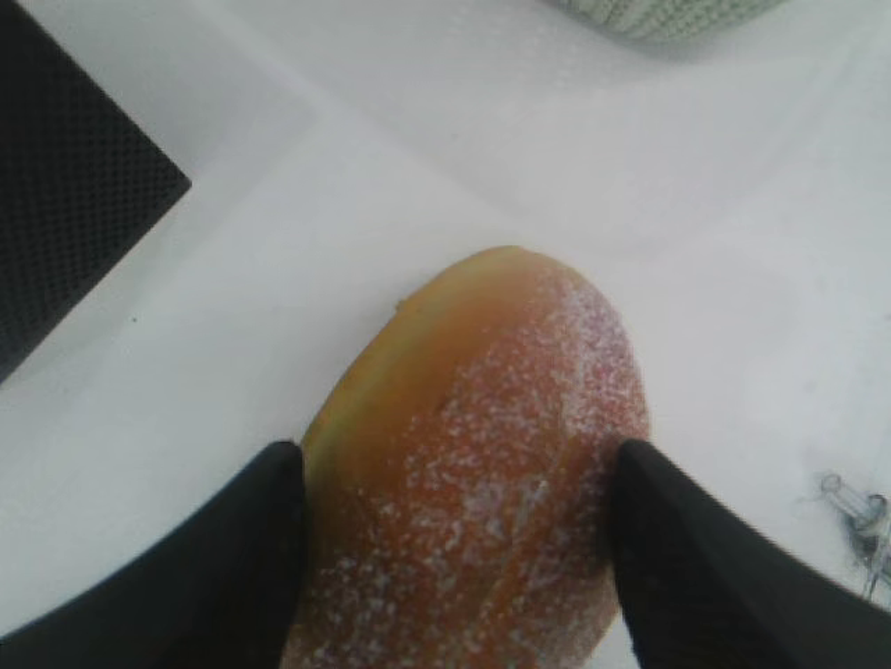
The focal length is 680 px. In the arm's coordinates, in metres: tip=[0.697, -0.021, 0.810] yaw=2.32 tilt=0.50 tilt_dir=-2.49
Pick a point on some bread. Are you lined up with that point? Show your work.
Bread: at (486, 445)
Spot straight below the gripper: (459, 492)
Offset right in the image ≈ 0.003 m
Offset up in the image ≈ 0.009 m
Image right, in the arm's axes = (cos(yaw), sin(yaw)) = (cos(2.32), sin(2.32)) = (-0.681, 0.732)
Image up, in the arm's axes = (-sin(yaw), cos(yaw)) = (-0.732, -0.681)
Move = offset right × image right + offset up × image up = 0.003 × (-0.681, 0.732) + 0.009 × (-0.732, -0.681) = (-0.009, -0.004) m
Target = tip + move = (0.697, -0.021) + (-0.009, -0.004) = (0.688, -0.025) m
Distance to move = √((-0.009)² + (-0.004)²) = 0.010 m
Lined up (within 0.02 m)? 0.010 < 0.02, so yes
